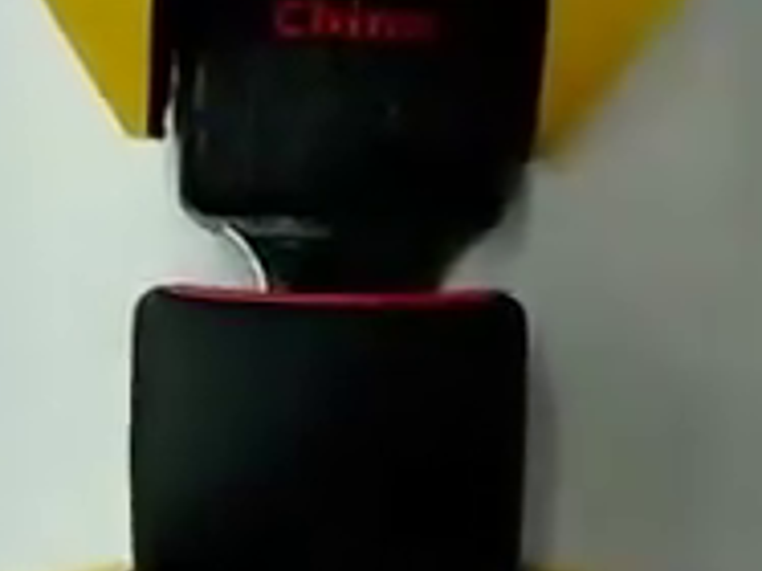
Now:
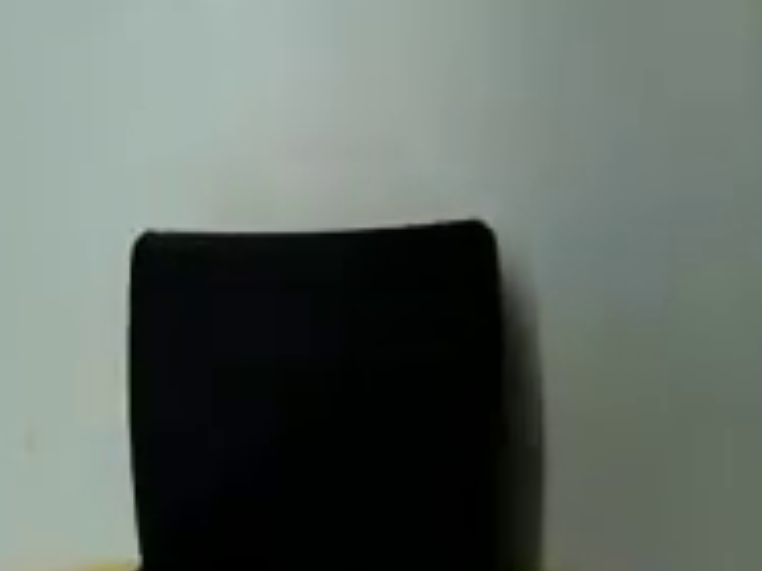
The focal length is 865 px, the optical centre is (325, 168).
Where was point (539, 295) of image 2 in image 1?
out of view
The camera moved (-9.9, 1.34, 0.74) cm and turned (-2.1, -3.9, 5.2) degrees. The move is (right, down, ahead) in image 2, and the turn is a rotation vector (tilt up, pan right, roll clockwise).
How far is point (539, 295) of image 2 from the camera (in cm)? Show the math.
In image 1: out of view, so can't triangulate
Depth by eye ≈ 13.7 cm
